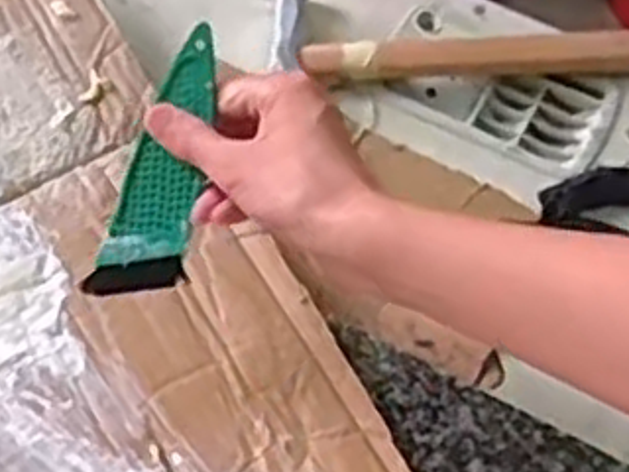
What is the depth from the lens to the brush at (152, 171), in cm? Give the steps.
Edge pixels: (207, 23), (100, 297)
Actual size parallel to the image plane ≈ 14.5 cm
Apparent size = √((207 - 100)² + (297 - 23)²) = 294 px
Focal length ≈ 1200 px
Distance = focal length × actual size / apparent size = 1200 × 14.5 / 294 = 59.2 cm
